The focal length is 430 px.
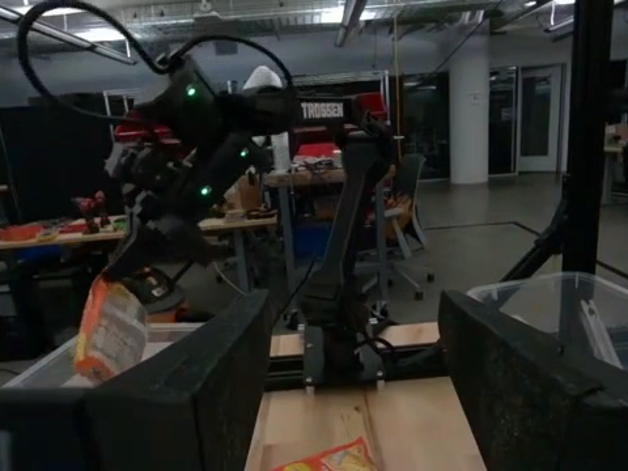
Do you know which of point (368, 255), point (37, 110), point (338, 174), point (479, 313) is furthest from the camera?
point (37, 110)

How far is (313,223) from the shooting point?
2.886 m

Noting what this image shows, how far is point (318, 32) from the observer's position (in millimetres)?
5210

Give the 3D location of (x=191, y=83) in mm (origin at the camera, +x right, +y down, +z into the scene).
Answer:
(-116, -145, 407)

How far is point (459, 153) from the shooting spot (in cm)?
556.5

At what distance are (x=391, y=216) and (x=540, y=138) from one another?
12.638 ft

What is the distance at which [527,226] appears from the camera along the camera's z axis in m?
4.181

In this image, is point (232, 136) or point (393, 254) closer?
point (232, 136)

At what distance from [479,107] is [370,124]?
17.712ft

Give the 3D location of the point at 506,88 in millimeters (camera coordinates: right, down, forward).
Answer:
(2525, -1925, 5464)

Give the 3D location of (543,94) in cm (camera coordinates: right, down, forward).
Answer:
(299.1, -183.2, 542.0)

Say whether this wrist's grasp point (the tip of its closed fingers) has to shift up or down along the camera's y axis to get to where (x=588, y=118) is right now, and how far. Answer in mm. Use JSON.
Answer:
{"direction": "up", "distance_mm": 173}

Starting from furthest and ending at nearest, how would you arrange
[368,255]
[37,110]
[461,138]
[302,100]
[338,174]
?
[461,138] > [37,110] > [368,255] > [338,174] > [302,100]

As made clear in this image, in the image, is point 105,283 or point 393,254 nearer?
point 105,283

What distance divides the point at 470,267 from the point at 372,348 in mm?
2993

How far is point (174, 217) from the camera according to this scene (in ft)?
1.310

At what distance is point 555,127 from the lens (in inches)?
216.46

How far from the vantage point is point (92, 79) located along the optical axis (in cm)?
499.1

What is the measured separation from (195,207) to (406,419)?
0.390m

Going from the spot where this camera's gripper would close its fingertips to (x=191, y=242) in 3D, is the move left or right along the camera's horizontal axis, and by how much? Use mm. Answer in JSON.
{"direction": "left", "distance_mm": 126}

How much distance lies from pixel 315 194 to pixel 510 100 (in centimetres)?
402.2

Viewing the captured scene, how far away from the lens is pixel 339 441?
0.534m

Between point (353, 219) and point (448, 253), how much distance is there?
3.411 meters

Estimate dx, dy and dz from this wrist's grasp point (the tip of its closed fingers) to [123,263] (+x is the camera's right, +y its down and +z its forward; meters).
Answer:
(-0.209, 0.009, 0.332)

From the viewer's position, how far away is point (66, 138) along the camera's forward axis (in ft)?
13.372

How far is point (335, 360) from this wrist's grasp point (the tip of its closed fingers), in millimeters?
573

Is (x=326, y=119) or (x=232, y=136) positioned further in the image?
(x=326, y=119)
